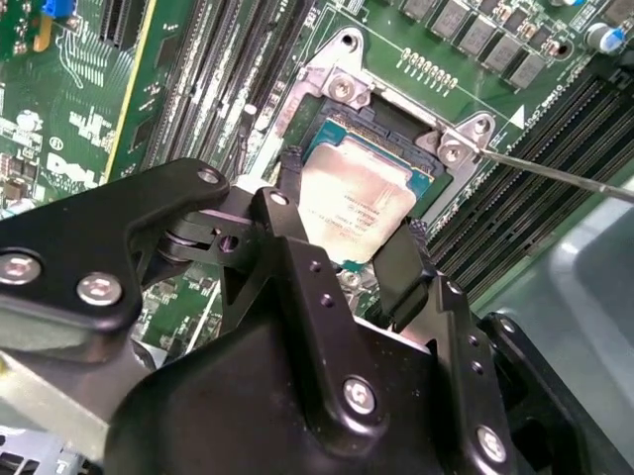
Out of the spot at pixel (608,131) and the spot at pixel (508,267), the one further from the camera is the spot at pixel (508,267).
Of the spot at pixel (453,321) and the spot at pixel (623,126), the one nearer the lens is the spot at pixel (453,321).
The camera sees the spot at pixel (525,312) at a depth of 0.170 m.
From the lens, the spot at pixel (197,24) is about 0.126 m away.
